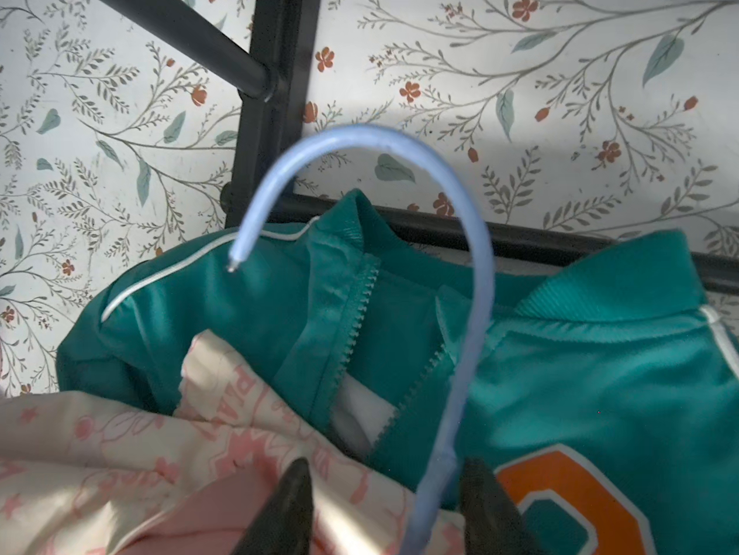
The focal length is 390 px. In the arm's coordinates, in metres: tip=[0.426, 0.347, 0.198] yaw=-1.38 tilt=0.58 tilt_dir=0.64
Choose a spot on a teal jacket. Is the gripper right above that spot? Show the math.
Teal jacket: pixel (610, 420)
Going straight down, the gripper lands at: (438, 404)
Gap right in the picture ≈ 0.061 m
Gap up in the picture ≈ 0.001 m
Picture right, in the arm's axes = (cos(yaw), sin(yaw)) = (cos(-1.38), sin(-1.38)) = (0.190, -0.982)
Picture up, in the arm's axes = (-sin(yaw), cos(yaw)) = (0.982, 0.190)
Move = gap right · picture right + gap up · picture up = 0.061 · (0.190, -0.982) + 0.001 · (0.982, 0.190) = (0.013, -0.060) m
Target = tip + move = (0.426, 0.347) + (0.013, -0.060) = (0.439, 0.287) m
Distance to move = √(0.013² + (-0.060)²) = 0.061 m
Lined up (within 0.02 m)? 0.061 ≥ 0.02, so no
